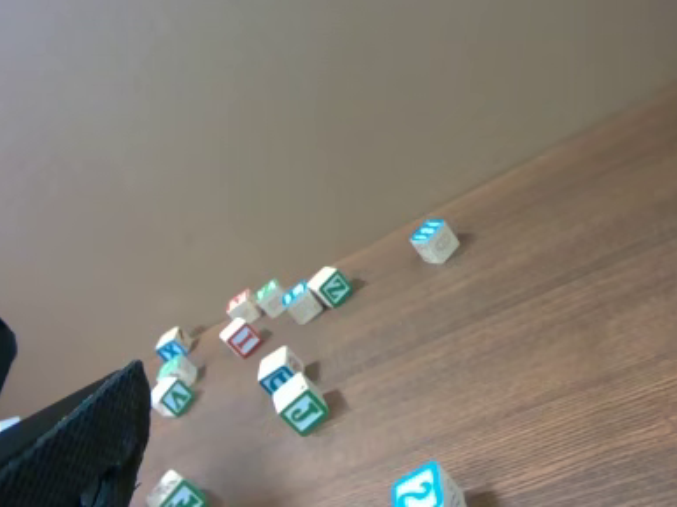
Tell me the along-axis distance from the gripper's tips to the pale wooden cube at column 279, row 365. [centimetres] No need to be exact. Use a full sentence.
Counting only the direction the gripper points, the pale wooden cube at column 279, row 365 is ahead of the jaw tips by 31 centimetres.
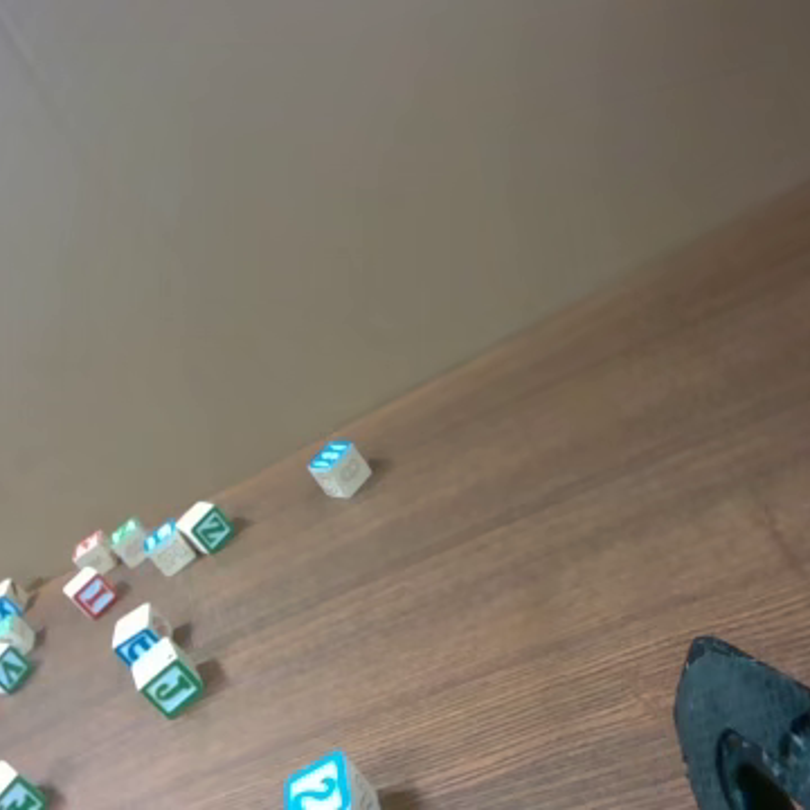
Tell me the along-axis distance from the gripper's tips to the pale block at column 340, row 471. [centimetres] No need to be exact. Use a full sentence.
Counting only the direction the gripper points, the pale block at column 340, row 471 is ahead of the jaw tips by 40 centimetres.
